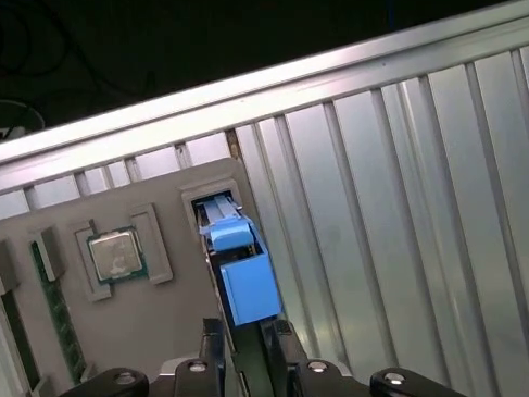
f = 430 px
Can I get the width of the processor chip?
It's about 3.6 cm across.
What depth would a depth sensor at the camera report for the processor chip?
Maybe 31.2 cm.
